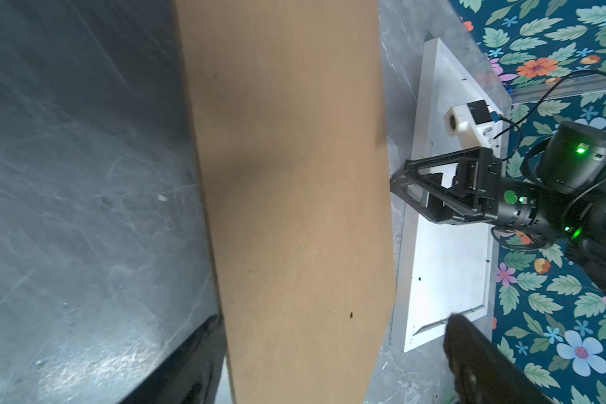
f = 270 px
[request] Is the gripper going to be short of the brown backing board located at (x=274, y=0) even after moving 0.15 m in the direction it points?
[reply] Nope
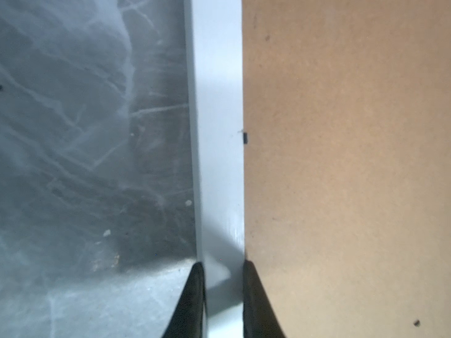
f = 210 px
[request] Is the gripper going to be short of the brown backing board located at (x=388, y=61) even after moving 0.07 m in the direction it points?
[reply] Nope
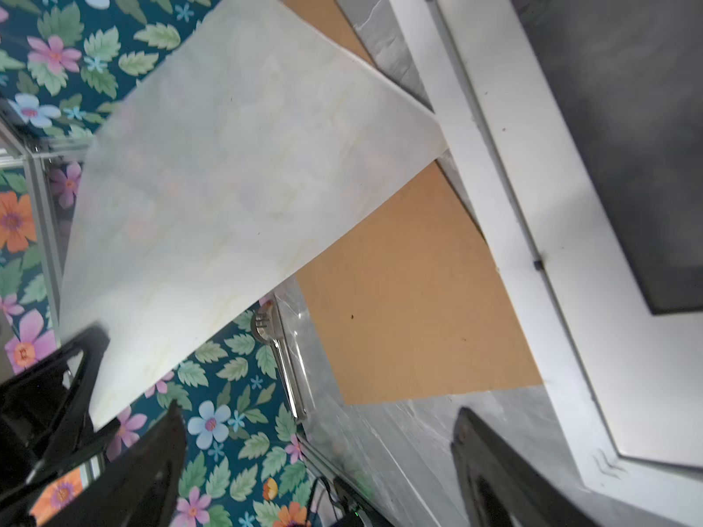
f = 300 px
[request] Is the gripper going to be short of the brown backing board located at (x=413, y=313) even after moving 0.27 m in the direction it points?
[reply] Nope
